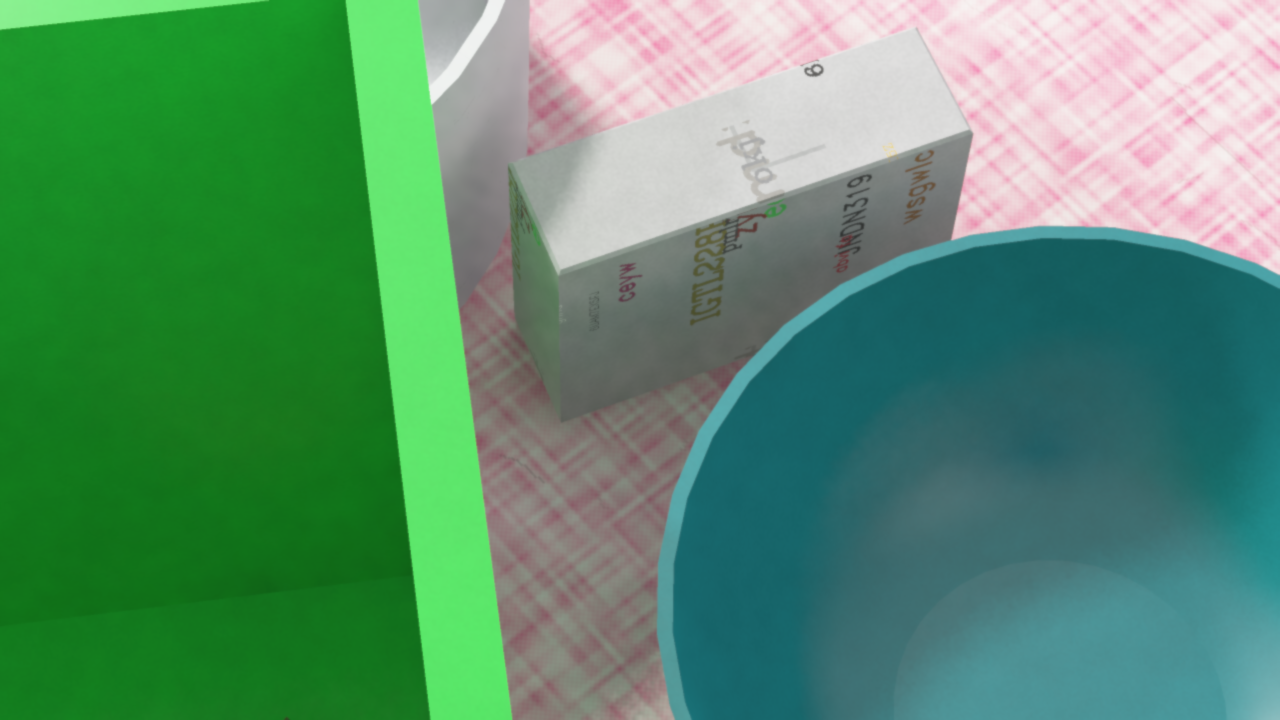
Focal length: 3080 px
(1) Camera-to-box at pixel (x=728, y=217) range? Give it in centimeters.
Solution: 62.5 centimeters.
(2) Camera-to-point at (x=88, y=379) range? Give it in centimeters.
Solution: 56.0 centimeters.
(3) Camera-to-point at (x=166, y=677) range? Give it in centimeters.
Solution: 64.5 centimeters.
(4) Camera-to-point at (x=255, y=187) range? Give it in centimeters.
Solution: 51.0 centimeters.
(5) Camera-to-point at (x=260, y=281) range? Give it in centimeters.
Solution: 53.8 centimeters.
